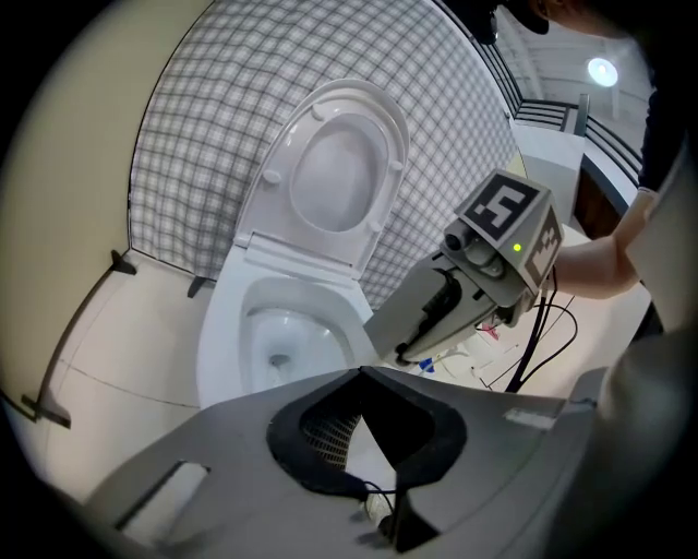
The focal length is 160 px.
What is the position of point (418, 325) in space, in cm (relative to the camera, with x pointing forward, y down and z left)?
(13.9, 4.0, -6.0)

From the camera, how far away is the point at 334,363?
1.433ft

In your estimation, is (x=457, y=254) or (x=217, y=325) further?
(x=217, y=325)

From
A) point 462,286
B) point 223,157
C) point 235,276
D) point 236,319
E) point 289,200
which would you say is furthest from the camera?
point 223,157

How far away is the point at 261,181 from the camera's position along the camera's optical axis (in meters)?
0.31

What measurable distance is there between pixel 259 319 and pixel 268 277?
0.429 feet

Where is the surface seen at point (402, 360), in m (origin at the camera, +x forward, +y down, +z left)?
(0.149, 0.078, -0.050)

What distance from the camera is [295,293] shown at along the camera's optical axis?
41.2 centimetres

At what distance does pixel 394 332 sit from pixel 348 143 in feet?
1.61

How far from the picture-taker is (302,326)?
47.0 cm

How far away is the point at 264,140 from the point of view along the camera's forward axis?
43.7 centimetres

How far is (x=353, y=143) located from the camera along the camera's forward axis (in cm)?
38.3

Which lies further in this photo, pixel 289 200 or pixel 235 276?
pixel 289 200

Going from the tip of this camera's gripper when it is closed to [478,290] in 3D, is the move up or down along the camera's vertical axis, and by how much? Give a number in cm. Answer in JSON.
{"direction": "up", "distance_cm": 4.5}

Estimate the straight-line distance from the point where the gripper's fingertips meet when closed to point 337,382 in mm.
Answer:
32

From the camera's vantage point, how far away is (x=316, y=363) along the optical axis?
45.6cm

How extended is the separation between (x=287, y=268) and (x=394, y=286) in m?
0.87

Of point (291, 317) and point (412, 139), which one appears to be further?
point (412, 139)

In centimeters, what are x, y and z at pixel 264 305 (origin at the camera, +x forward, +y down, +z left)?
(38.9, 6.1, 22.1)

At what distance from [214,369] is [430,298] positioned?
24.3cm

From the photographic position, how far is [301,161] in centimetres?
36.0

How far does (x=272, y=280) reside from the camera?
1.166 ft

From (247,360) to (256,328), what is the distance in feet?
0.30

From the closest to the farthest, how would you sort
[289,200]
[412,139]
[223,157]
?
1. [289,200]
2. [223,157]
3. [412,139]

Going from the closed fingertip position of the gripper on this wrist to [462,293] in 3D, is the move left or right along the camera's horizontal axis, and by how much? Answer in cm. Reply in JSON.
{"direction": "right", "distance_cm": 9.2}

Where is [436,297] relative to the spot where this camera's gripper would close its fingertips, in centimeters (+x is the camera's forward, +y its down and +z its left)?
(2.9, -3.9, -6.9)

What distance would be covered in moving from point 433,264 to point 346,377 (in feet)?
0.47
